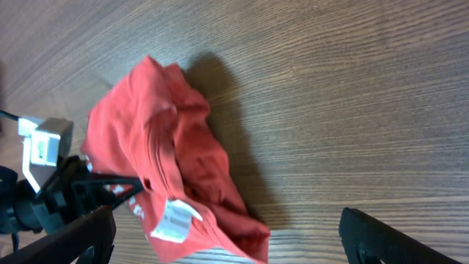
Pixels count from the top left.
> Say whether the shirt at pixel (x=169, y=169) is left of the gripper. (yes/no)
yes
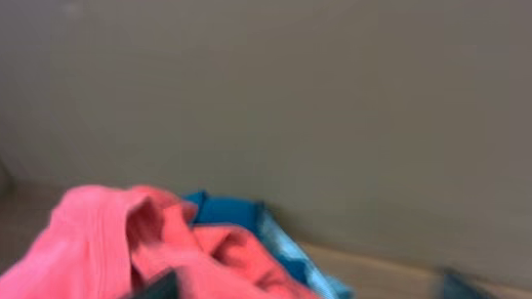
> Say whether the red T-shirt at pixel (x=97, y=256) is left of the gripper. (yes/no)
yes
